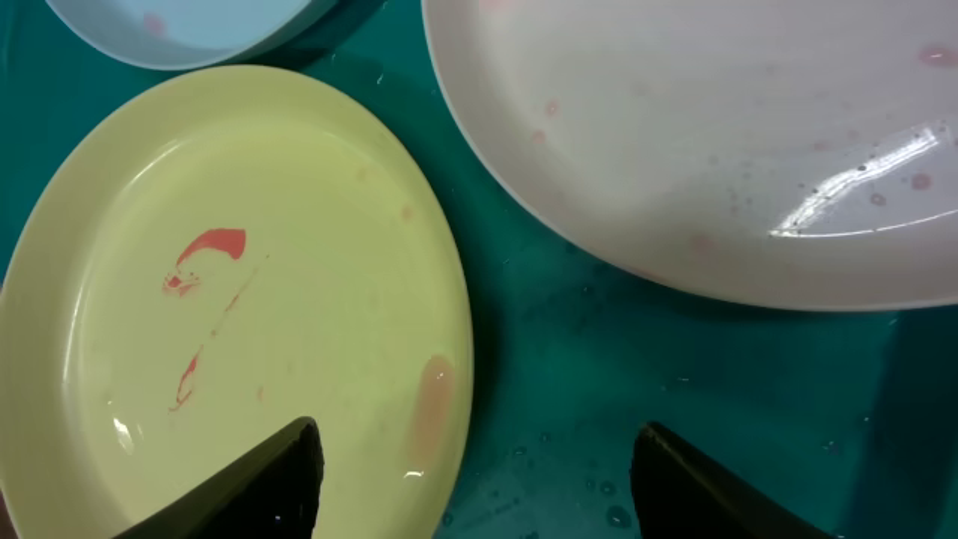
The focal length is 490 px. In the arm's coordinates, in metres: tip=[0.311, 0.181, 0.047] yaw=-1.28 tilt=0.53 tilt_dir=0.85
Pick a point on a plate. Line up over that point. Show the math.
Plate: at (234, 300)
Going straight down, the gripper lands at: (525, 388)
Error right in the picture ≈ -0.102 m
Error up in the picture ≈ 0.024 m
Picture right, in the arm's axes = (cos(yaw), sin(yaw)) = (cos(-1.28), sin(-1.28)) = (0.287, -0.958)
Picture up, in the arm's axes = (-sin(yaw), cos(yaw)) = (0.958, 0.287)
Move = error right · picture right + error up · picture up = -0.102 · (0.287, -0.958) + 0.024 · (0.958, 0.287) = (-0.006, 0.105) m
Target = tip + move = (0.311, 0.181) + (-0.006, 0.105) = (0.305, 0.286) m
Length of the move = √((-0.006)² + 0.105²) = 0.105 m
Lined up before moving (within 0.02 m)? 0.105 ≥ 0.02, so no
